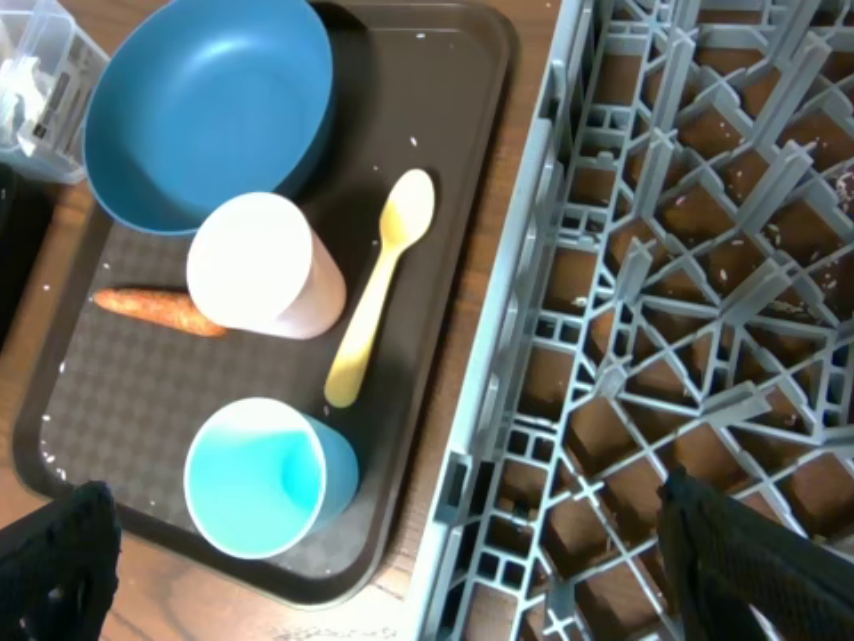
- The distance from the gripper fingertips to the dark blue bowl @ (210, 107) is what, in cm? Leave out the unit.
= 43.7
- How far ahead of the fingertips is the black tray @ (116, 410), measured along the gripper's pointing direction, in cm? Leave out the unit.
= 27.9
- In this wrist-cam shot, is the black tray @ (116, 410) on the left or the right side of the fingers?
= left
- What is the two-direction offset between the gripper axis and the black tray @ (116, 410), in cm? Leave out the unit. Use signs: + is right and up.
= [-19.1, -16.3]
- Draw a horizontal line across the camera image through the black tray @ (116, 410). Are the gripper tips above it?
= no
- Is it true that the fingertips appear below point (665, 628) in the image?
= no
